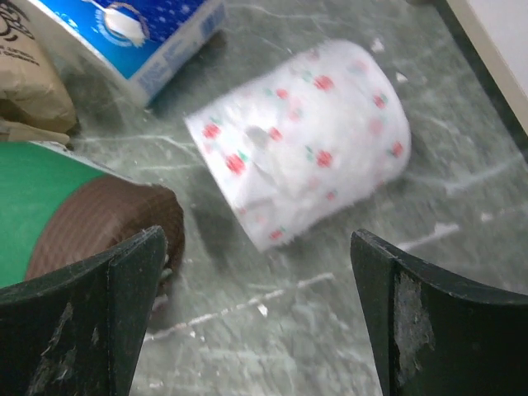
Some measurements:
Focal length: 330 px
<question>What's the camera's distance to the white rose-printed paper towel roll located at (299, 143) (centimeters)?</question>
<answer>The white rose-printed paper towel roll located at (299, 143) appears at a camera distance of 17.8 cm.</answer>
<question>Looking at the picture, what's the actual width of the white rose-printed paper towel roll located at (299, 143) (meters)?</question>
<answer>For the white rose-printed paper towel roll located at (299, 143), the width is 0.114 m.</answer>
